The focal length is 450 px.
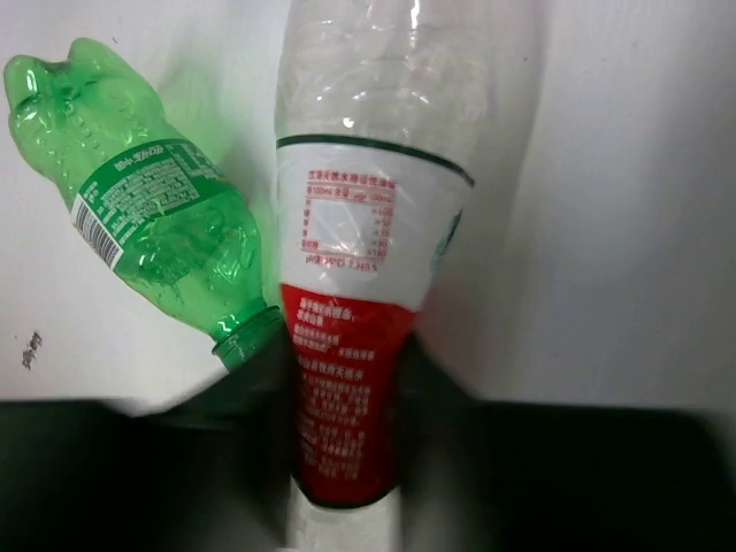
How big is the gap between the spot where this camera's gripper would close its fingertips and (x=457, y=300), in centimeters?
4.1

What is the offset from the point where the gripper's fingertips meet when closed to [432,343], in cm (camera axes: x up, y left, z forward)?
(-0.6, -3.0, 1.7)

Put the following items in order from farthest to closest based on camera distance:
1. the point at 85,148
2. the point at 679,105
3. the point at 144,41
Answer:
the point at 144,41 > the point at 85,148 > the point at 679,105

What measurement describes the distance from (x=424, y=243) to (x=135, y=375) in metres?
0.205

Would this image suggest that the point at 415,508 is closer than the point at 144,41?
Yes

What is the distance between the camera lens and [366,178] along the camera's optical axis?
108 millimetres

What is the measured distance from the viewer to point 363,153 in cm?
10.7

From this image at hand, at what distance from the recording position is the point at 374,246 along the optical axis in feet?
0.358

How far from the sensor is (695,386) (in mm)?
128

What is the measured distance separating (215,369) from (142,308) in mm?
63

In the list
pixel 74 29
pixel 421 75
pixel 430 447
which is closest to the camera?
pixel 430 447

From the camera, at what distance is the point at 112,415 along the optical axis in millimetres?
40

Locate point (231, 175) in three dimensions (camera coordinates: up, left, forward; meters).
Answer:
(0.050, 0.065, 0.215)

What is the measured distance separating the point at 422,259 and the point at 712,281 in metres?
0.085

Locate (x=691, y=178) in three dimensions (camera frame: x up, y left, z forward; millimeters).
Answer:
(29, -94, 129)

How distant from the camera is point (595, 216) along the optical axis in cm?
14.1

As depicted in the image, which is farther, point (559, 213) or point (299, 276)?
point (559, 213)

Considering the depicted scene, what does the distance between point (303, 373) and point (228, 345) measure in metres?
0.068

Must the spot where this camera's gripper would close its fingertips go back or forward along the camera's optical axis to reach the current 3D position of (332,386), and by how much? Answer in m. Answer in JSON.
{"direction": "back", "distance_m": 0.037}

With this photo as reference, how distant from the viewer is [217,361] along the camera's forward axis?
21.8 centimetres

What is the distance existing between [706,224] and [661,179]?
0.018 meters

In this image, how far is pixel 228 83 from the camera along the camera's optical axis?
21.6 cm

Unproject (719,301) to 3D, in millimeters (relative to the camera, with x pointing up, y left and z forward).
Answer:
(-6, -99, 126)

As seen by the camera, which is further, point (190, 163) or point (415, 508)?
point (190, 163)

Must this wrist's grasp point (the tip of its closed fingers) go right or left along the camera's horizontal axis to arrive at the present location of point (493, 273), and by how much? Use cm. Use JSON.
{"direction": "right", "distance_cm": 4.9}

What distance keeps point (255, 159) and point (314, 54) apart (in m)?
0.101

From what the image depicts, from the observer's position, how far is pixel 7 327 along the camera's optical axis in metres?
0.315
